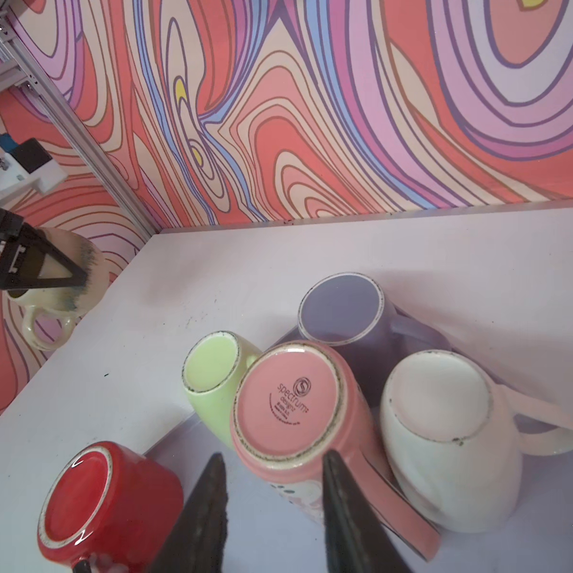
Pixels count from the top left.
What is the forward (approach-axis) distance from the jaw tips to the handle near <559, 440>?
[a] 239 millimeters [b] 76 millimeters [c] 135 millimeters
=> b
What distance along the pointing axis separates the jaws from the smooth lilac tray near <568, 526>?
[a] 48 millimeters [b] 19 millimeters [c] 30 millimeters
=> a
how much left or right till im lined up with the smooth lilac tray
[a] 184 millimeters to the right [b] 184 millimeters to the left
=> a
Which way should the end effector shift to line up with the handle near <559, 440>, left or right?
[a] left [b] right
=> b
Using the camera on the wrist, should the hand be nudged up or down to point right at the smooth lilac tray?
[a] down [b] up
=> a
In gripper-forward terms, how far away is the cream mug near <65, 303> from the tips?
[a] 146 millimeters [b] 79 millimeters [c] 43 millimeters [d] 272 millimeters
=> d
Which way is the cream mug near <65, 303> from the gripper, left or right?
[a] left [b] right
=> a
